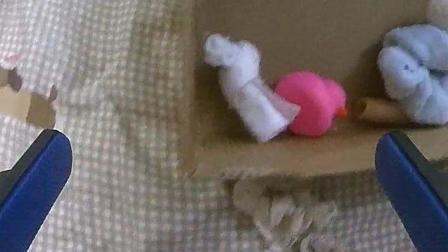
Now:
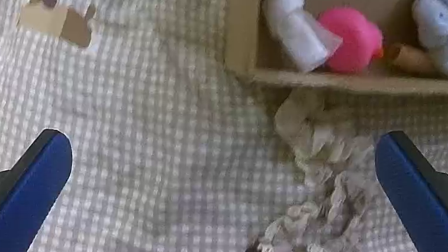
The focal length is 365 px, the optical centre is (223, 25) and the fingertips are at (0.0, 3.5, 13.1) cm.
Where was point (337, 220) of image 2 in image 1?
out of view
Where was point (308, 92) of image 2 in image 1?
[254, 178]
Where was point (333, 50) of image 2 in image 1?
[291, 118]
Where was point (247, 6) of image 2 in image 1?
[190, 92]
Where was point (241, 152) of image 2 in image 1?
[204, 224]
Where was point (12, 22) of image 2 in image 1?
out of view
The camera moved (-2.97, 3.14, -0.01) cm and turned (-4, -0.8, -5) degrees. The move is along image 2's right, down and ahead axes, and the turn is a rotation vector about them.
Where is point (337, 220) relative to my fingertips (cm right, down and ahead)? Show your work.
Same point in image 1: out of view, so can't triangulate
Depth by eye: about 20.2 cm
Right of the camera: about 7.3 cm
Down from the camera: about 12.5 cm
Offset = (right, down, depth) - fingertips = (7.3, 12.5, 20.2) - (0.0, 3.5, 13.1) = (7.3, 9.0, 7.1) cm
Between the fingers? no
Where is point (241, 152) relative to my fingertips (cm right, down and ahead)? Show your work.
Same point in image 1: (204, 224)
Lens distortion: too large to triangulate
Depth by eye: about 21.0 cm
Right of the camera: about 1.1 cm
Down from the camera: about 7.6 cm
Offset = (right, down, depth) - fingertips = (1.1, 7.6, 21.0) - (0.0, 3.5, 13.1) = (1.1, 4.1, 7.9) cm
Between the fingers? no
